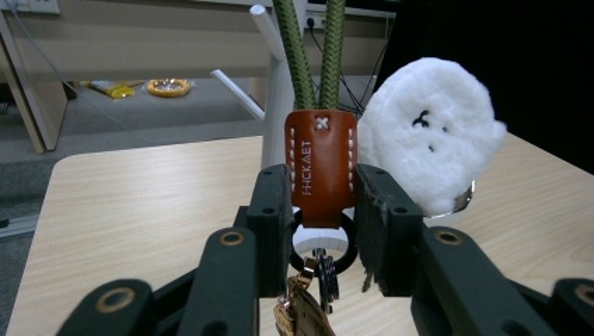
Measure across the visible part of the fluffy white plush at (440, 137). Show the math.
Physical size ≈ 13.0 cm
Opposite edges: (378, 88), (482, 171)
Size in pixels = √((482 − 378)² + (171 − 88)²) = 133 px
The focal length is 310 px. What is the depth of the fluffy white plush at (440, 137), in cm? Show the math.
Distance from the camera = focal length × physical size ÷ size in pixels = 310 × 13.0 ÷ 133 = 30.3 cm
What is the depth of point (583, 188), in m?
0.49
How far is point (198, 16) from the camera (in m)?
1.39
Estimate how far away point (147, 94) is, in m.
2.07
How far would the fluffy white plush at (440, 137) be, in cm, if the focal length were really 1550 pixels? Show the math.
Distance from the camera = focal length × physical size ÷ size in pixels = 1550 × 13.0 ÷ 133 = 151.5 cm
